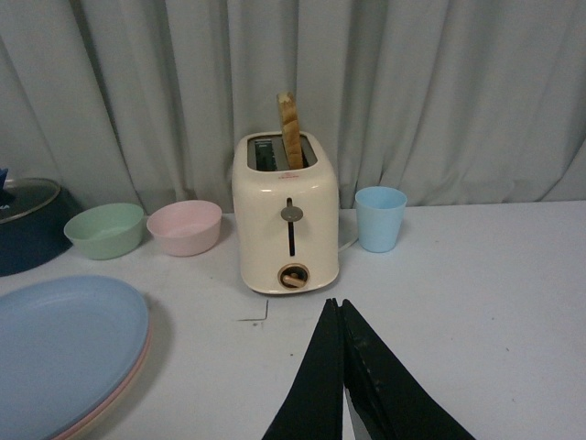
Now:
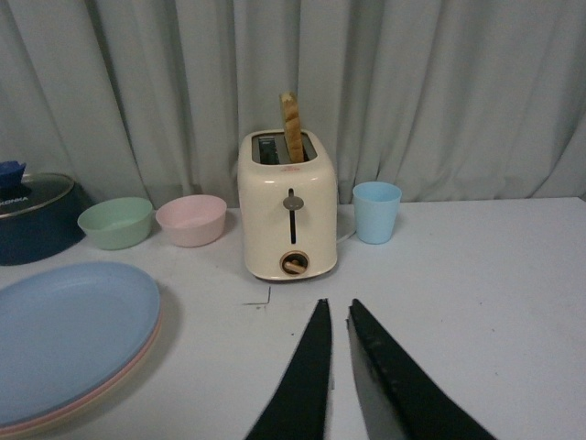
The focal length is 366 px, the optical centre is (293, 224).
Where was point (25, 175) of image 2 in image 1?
[7, 181]
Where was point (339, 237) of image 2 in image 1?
[340, 247]
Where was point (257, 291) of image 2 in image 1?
[254, 305]
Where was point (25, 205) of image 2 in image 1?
[7, 214]
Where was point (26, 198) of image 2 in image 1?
[7, 206]
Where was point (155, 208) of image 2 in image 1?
[147, 214]
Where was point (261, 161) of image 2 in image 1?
[257, 167]
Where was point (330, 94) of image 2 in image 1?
[331, 94]
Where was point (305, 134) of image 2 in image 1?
[304, 136]
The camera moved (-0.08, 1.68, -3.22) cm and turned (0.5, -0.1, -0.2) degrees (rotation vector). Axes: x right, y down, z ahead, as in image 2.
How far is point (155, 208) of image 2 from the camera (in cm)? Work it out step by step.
Same point in image 1: (147, 214)
Lens distortion: small
Corrected for the turn = (147, 214) rotated by (-0.5, 0.1, 0.2) degrees = (148, 217)
Disparity in y = 217 - 208 = 9 px, too small to triangulate
Depth by eye ~ 69.3 cm
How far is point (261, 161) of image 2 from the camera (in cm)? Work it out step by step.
Same point in image 1: (257, 167)
Lens distortion: small
Corrected for the turn = (257, 167) rotated by (-0.5, 0.1, 0.2) degrees = (258, 170)
Disparity in y = 170 - 161 = 9 px, too small to triangulate
Depth by eye ~ 49.9 cm
